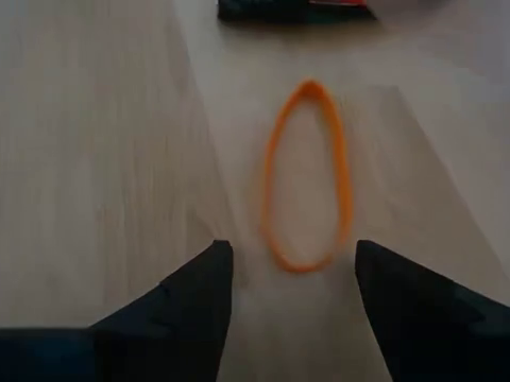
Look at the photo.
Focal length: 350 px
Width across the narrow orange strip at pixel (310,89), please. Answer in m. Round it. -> Around 0.03 m.
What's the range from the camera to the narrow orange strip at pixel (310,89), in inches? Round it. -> Around 5 in.
